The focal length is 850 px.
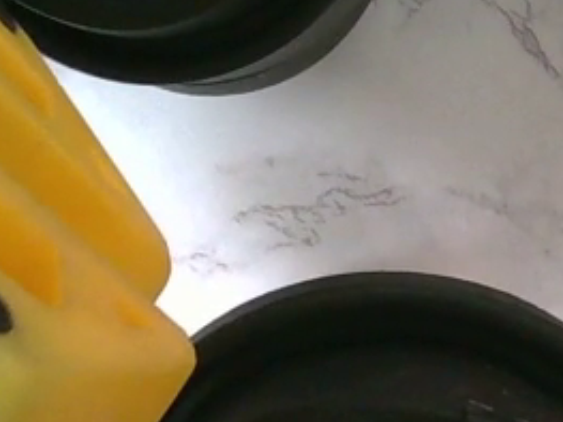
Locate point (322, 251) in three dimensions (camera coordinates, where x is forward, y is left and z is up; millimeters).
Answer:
(219, -11, -11)

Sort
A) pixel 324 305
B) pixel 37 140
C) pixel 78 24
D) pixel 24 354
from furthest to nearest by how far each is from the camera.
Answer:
pixel 78 24 → pixel 324 305 → pixel 37 140 → pixel 24 354

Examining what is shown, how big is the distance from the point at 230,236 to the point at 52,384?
0.542ft

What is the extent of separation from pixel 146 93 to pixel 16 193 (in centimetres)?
15.1

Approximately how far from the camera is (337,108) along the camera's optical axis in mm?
216

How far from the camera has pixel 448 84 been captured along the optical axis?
21.4 cm

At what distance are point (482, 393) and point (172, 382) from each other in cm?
3.9

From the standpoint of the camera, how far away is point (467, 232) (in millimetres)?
216

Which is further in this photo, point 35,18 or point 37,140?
point 35,18

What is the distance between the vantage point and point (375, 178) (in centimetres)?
21.7

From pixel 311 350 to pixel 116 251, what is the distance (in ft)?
0.096

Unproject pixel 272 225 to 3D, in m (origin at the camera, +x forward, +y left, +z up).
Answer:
(0.219, 0.002, -0.004)

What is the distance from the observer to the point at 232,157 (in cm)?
21.9

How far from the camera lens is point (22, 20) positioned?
145mm

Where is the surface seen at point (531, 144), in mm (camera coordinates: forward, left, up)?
(213, -63, 16)

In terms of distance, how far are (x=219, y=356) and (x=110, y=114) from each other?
12.5cm

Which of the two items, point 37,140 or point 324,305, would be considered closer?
point 37,140

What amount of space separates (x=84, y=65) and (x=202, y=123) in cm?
7.1

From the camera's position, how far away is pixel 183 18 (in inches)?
5.37

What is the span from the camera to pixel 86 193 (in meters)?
0.092

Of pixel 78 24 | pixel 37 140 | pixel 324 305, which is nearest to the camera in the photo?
pixel 37 140

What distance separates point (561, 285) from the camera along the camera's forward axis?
0.704ft

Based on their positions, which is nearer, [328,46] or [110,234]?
[110,234]
